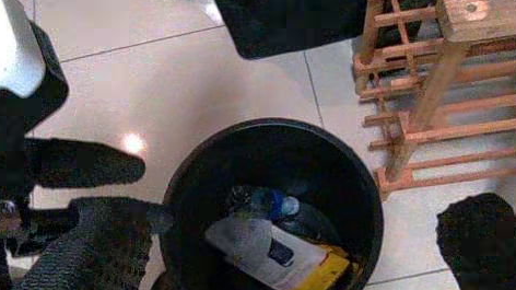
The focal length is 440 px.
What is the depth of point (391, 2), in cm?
51.4
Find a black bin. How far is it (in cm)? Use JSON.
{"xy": [195, 199], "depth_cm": 56.0}
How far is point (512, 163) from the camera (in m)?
0.672
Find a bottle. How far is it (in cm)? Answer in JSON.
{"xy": [253, 201], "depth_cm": 64.3}
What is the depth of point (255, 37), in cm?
73.9
